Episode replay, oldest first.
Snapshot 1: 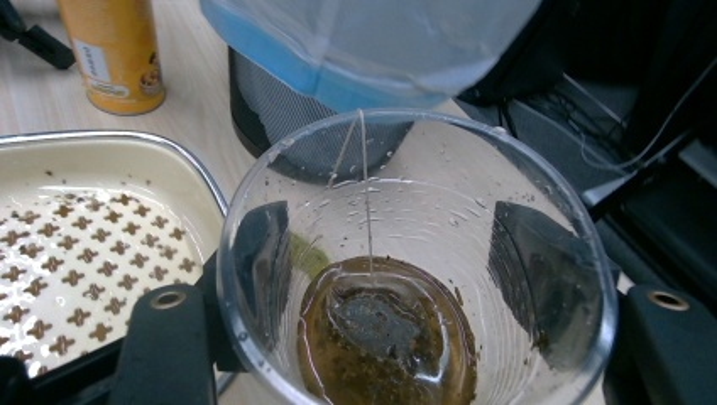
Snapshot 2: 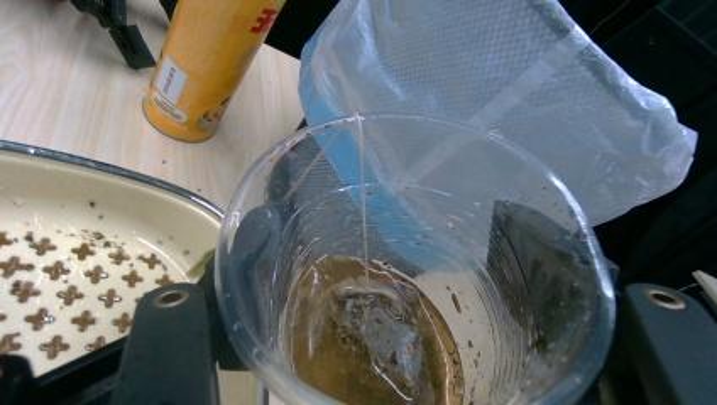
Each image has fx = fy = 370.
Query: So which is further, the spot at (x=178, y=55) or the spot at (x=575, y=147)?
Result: the spot at (x=178, y=55)
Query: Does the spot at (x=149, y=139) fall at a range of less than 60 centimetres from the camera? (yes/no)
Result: yes
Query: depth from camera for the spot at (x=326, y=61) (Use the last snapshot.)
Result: 25.5 centimetres
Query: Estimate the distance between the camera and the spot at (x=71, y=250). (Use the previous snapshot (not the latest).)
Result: 16.5 centimetres
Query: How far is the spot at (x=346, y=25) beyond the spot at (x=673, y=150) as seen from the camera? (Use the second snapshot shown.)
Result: 5.9 centimetres
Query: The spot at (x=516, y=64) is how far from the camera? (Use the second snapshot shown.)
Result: 17.8 centimetres
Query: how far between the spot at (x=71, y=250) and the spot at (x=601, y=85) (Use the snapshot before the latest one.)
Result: 246.0 centimetres
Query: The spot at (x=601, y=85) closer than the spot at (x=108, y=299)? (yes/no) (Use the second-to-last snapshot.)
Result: no
